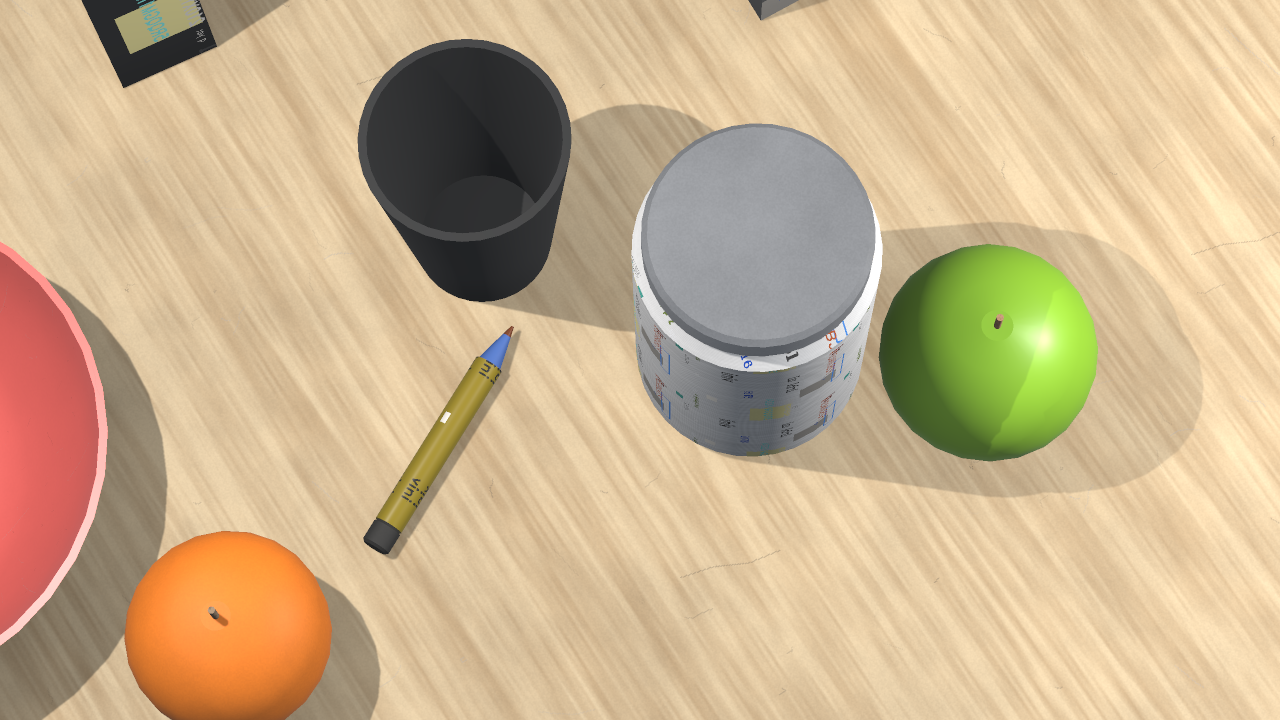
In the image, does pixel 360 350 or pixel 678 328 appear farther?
pixel 360 350

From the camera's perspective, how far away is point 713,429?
3.772ft

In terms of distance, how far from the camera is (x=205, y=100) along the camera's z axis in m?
1.224

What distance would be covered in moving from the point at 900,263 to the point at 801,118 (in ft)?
0.221

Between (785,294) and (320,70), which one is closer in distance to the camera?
(785,294)

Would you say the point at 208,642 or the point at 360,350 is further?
the point at 360,350

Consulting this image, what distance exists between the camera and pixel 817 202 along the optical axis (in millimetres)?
1059

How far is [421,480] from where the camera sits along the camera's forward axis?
117.3 cm

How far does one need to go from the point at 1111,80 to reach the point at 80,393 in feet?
1.310

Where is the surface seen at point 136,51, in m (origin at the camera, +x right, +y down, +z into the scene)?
(-0.186, -0.114, 1.199)

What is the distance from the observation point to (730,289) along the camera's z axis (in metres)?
1.052

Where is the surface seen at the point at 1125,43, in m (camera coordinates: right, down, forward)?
(0.183, -0.119, 1.225)

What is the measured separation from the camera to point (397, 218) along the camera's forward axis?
1.096 m

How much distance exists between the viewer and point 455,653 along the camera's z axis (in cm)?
116.7

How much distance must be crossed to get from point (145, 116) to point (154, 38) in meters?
0.038

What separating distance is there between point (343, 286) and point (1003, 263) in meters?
0.246

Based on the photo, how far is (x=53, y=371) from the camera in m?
1.168

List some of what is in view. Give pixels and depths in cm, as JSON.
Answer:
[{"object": "cup", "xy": [469, 163], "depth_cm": 119.9}, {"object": "jar", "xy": [754, 288], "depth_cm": 105.2}]
